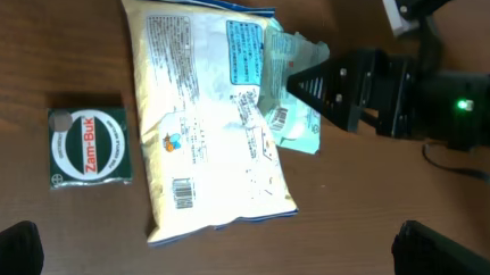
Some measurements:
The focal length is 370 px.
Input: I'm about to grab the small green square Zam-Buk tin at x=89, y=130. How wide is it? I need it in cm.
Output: About 5.8 centimetres, judging by the image.
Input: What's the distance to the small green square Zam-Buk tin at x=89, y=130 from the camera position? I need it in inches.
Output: Looks like 11.6 inches.
